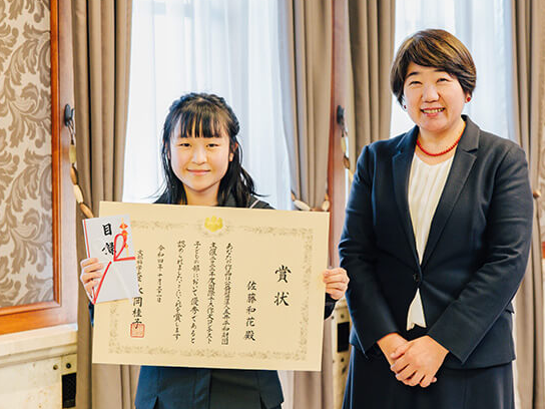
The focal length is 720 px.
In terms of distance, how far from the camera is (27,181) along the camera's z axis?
93.3 inches

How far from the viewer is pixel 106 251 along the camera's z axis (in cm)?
154

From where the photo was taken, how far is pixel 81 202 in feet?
7.59

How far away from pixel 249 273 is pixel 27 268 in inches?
43.5

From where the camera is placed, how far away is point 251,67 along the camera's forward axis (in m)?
2.71

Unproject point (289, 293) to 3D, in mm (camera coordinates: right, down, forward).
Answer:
(37, 197, 1603)

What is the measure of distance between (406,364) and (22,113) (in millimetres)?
1453

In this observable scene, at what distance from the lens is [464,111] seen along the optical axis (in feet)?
10.8

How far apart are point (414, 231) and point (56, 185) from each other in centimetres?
124

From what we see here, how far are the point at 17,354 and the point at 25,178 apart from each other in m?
0.56

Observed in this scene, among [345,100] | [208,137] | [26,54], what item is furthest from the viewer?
[345,100]

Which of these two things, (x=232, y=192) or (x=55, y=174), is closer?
(x=232, y=192)

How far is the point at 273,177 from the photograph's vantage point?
276cm

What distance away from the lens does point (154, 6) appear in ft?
8.17

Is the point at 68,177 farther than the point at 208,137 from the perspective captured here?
Yes

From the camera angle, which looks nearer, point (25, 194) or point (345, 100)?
point (25, 194)

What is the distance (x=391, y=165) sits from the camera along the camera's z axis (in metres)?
1.86

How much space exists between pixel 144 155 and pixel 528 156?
180 centimetres

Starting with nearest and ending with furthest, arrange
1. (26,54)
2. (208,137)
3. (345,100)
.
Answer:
(208,137)
(26,54)
(345,100)

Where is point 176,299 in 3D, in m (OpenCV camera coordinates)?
(-0.21, 0.21, 1.59)

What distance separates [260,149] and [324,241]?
3.88ft

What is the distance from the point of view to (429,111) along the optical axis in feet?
5.72

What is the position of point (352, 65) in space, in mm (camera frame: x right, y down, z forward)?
(325, -565, 2897)
